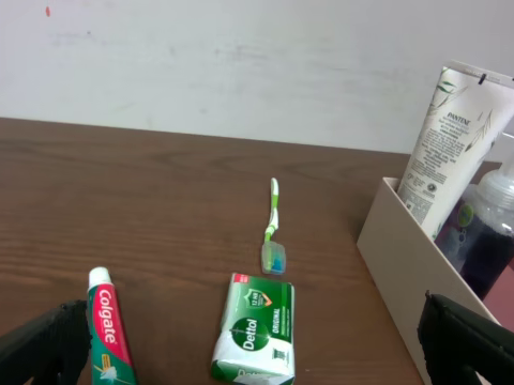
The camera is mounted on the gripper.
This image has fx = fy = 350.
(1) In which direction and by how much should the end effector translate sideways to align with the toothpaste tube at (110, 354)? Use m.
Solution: 0.093 to the left
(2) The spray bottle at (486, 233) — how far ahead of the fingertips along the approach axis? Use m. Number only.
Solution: 0.182
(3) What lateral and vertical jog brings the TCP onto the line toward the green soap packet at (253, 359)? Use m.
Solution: 0.004 to the right, 0.134 down
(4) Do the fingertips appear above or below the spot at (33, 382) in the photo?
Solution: above
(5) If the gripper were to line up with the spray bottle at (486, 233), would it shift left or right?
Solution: right
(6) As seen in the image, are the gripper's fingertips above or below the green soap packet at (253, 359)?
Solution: above
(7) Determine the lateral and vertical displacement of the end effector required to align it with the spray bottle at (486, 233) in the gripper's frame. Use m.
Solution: 0.206 to the right, 0.091 down
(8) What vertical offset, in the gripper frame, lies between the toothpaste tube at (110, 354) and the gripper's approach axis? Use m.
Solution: 0.130 down
